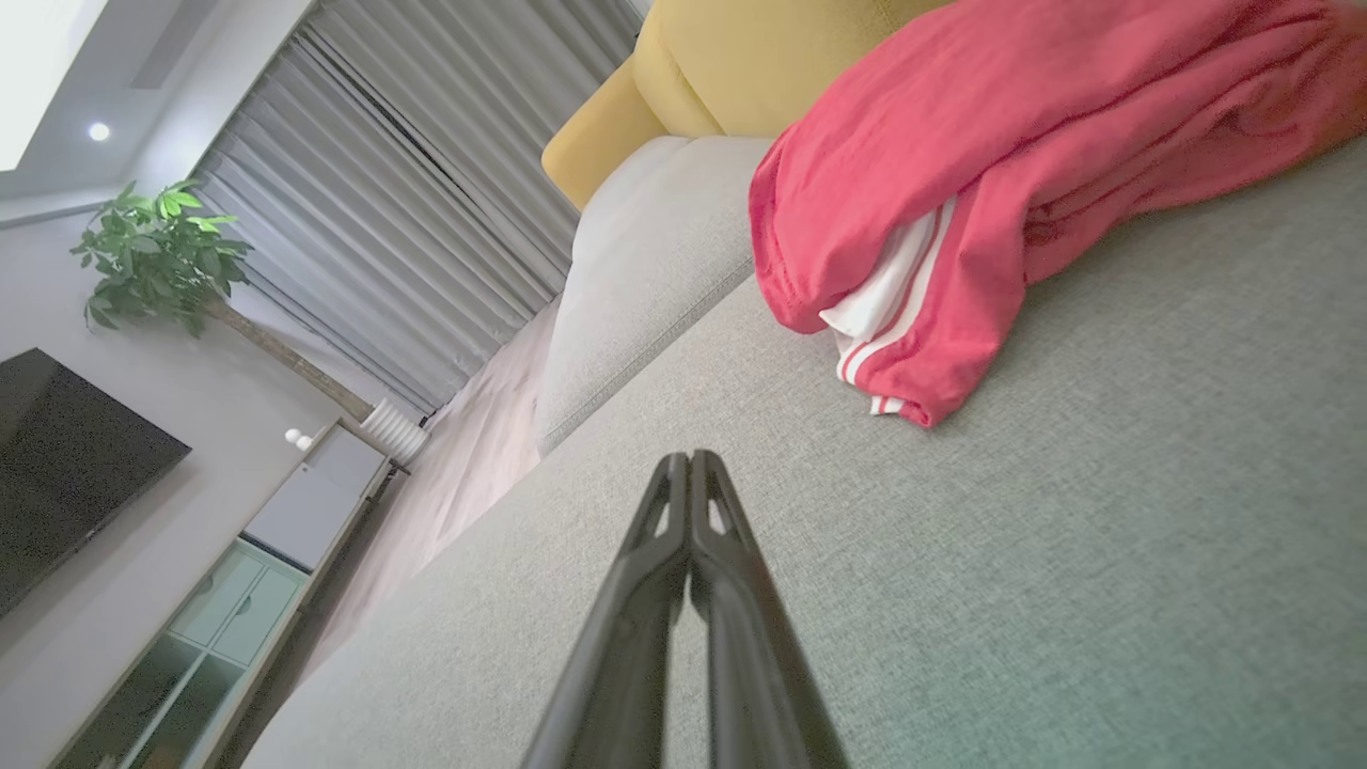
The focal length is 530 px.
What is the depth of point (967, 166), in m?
0.191
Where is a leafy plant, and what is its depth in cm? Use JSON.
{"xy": [160, 251], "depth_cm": 246.2}
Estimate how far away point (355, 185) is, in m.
3.195
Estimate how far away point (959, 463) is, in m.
0.177
